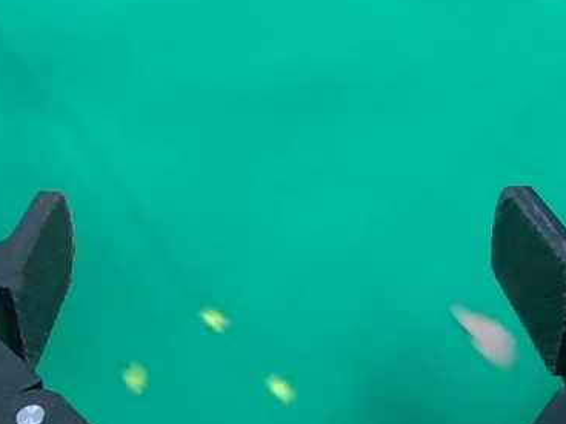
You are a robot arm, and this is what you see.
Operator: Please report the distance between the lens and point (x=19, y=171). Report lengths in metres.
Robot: 0.522 metres or so.
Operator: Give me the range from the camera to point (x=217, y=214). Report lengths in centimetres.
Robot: I'd say 45.0 centimetres.
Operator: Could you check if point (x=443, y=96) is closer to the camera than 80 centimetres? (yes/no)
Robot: Yes
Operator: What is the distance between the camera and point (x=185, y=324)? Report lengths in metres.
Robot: Looks like 0.426 metres.
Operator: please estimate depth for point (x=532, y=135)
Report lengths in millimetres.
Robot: 397 millimetres or so.
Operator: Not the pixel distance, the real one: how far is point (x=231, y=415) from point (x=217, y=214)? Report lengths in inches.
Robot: My estimate is 5.1 inches.
